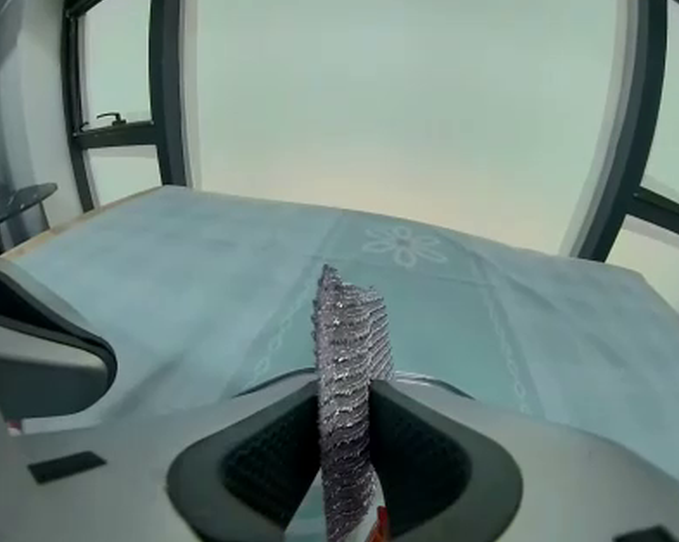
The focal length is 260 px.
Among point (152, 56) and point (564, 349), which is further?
point (152, 56)

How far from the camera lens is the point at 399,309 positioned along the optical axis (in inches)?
12.36

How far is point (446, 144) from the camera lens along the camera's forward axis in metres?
0.744

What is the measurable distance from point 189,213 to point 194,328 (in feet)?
1.255

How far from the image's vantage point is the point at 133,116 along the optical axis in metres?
0.972

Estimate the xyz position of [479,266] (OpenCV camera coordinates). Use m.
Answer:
(0.241, -0.005, 0.415)

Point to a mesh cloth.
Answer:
[349,335]

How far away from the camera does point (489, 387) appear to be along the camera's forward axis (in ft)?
0.723

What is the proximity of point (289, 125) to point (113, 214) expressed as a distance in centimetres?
64.0

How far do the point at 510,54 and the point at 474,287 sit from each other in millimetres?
762

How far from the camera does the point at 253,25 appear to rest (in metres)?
0.685

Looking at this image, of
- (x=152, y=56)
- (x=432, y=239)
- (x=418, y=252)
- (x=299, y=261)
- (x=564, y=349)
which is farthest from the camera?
(x=152, y=56)

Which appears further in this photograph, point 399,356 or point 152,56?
point 152,56

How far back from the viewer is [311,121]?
82.5 cm

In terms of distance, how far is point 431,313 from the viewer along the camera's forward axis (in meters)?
0.311

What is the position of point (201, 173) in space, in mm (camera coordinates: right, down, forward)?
(-639, -441, 1072)

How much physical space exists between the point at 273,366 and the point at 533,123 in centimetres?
94.7

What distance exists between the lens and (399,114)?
73.9 centimetres
